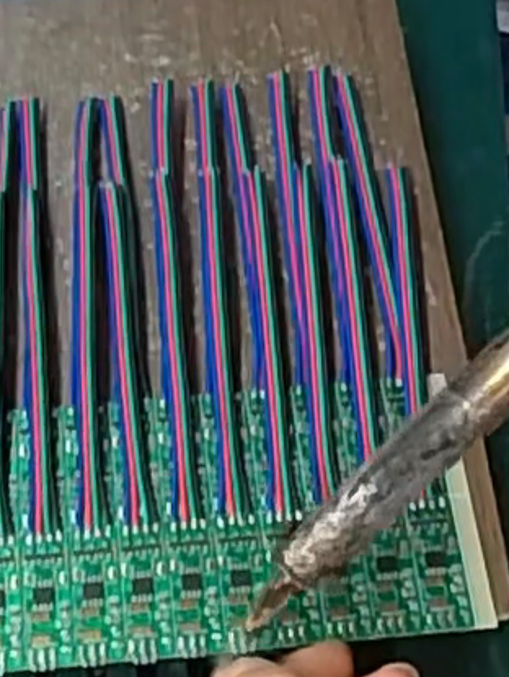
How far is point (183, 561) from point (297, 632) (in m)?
0.032

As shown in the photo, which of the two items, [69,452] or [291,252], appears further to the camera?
[291,252]

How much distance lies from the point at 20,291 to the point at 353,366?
0.093 meters

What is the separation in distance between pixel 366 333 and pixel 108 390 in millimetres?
71

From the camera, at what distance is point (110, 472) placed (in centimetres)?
24.8

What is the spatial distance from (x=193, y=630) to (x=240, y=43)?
176 millimetres

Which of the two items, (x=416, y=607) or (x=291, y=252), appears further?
(x=291, y=252)

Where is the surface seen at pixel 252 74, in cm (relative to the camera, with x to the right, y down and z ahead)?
(-0.1, -8.0, 30.0)

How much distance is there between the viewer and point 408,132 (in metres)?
0.294

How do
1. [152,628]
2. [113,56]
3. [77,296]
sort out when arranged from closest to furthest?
[152,628] < [77,296] < [113,56]

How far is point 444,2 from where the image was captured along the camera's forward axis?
0.357 m

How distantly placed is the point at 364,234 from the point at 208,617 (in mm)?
115

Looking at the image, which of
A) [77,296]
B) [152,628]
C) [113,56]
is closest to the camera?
[152,628]

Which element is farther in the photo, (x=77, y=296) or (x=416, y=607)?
(x=77, y=296)

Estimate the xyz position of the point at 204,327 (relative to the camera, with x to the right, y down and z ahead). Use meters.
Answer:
(-0.014, -0.003, 0.267)

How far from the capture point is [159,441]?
0.252 metres

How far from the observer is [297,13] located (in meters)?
0.310

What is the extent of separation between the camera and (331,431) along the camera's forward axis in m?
0.257

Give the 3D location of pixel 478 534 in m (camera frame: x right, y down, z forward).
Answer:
(0.055, 0.049, 0.249)

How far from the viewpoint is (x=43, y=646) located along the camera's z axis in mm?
229

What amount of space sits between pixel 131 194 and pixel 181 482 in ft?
0.277

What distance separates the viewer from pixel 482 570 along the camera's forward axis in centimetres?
24.6

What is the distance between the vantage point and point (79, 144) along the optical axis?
285mm
